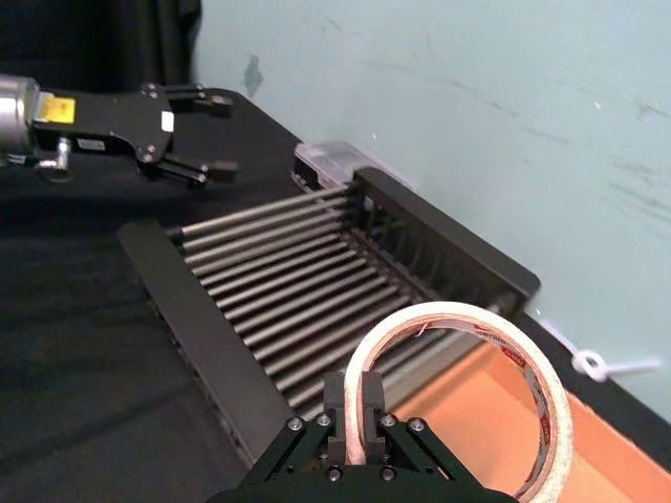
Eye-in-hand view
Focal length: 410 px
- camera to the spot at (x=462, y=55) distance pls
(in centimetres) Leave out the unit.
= 41.9
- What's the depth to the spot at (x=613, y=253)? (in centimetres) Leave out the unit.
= 35.2
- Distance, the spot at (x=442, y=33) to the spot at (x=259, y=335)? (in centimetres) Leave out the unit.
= 36.0
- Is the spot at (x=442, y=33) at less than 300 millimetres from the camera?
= No.
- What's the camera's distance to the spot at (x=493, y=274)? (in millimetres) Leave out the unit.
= 339
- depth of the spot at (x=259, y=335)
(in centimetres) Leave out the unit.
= 34.0
